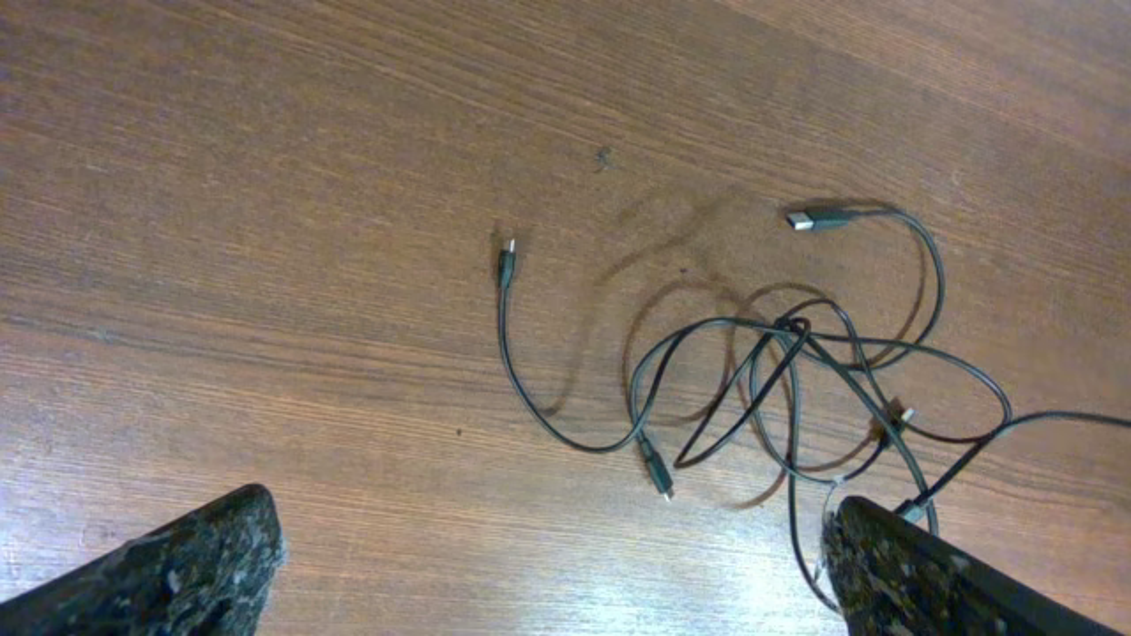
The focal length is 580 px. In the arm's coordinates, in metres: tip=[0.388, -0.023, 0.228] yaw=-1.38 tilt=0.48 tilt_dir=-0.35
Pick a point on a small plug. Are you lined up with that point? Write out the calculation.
Small plug: pixel (661, 477)
Where the gripper would land: (455, 358)
Gap right in the picture ≈ 0.130 m
Gap up in the picture ≈ -0.078 m
Picture right, in the arm's axes = (cos(yaw), sin(yaw)) = (cos(-1.38), sin(-1.38)) = (0.190, -0.982)
Picture up, in the arm's axes = (-sin(yaw), cos(yaw)) = (0.982, 0.190)
Move = gap right × picture right + gap up × picture up = 0.130 × (0.190, -0.982) + (-0.078) × (0.982, 0.190) = (-0.052, -0.142) m
Goal = tip + move = (0.388, -0.023) + (-0.052, -0.142) = (0.336, -0.165) m
Length of the move = √((-0.052)² + (-0.142)²) = 0.151 m
Lined up (within 0.02 m)? 0.151 ≥ 0.02, so no
